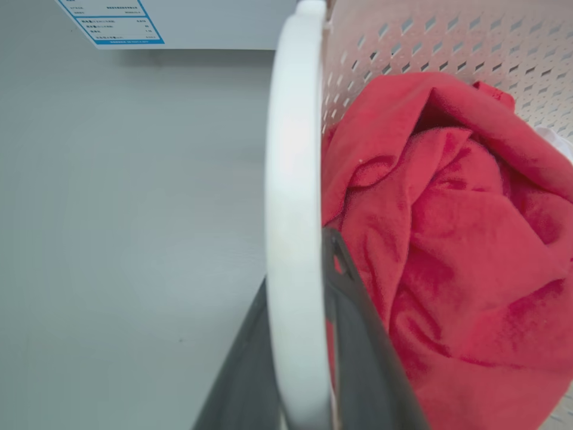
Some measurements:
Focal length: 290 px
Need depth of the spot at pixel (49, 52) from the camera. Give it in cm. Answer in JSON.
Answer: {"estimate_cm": 25.6}
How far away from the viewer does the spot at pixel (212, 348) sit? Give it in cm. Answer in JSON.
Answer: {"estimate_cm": 22.2}
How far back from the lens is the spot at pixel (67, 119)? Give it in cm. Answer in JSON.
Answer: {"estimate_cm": 24.8}
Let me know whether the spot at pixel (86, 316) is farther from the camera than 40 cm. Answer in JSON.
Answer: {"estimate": false}
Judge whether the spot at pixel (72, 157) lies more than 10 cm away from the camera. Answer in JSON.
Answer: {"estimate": true}
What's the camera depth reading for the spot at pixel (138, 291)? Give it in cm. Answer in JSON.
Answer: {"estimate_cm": 22.8}
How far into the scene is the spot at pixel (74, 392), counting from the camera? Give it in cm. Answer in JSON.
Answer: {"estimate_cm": 21.3}
